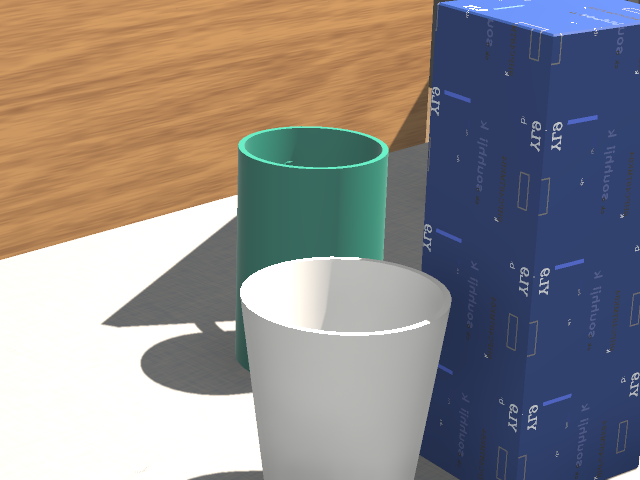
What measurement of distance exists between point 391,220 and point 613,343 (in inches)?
14.36

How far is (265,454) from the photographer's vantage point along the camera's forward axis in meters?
0.662

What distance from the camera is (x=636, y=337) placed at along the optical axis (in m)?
0.696

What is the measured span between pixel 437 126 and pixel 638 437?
0.560ft

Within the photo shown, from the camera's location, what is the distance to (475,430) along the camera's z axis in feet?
2.272

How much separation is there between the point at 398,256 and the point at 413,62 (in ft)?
1.796

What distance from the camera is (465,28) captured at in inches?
25.65

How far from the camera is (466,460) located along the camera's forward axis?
27.62 inches

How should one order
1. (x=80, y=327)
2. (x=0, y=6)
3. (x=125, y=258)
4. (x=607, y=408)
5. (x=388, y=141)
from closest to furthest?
(x=607, y=408) < (x=80, y=327) < (x=125, y=258) < (x=0, y=6) < (x=388, y=141)

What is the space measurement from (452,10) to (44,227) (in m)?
0.634

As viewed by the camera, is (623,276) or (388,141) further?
(388,141)

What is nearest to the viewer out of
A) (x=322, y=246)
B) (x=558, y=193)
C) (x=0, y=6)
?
(x=558, y=193)

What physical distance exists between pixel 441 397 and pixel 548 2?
0.179 m

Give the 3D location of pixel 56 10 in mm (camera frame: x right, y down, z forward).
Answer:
(-195, -170, 1180)

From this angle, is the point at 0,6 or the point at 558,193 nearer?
the point at 558,193

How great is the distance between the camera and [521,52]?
0.627 metres

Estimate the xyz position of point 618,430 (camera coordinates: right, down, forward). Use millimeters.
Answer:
(132, 85, 708)

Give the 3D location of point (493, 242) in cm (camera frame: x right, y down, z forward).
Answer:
(7.2, 0.1, 66.1)

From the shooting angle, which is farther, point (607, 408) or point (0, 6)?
point (0, 6)

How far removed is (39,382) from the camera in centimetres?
79.0

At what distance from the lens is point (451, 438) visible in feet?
2.321

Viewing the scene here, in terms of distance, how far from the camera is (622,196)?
0.663 m

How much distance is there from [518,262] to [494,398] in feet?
0.213
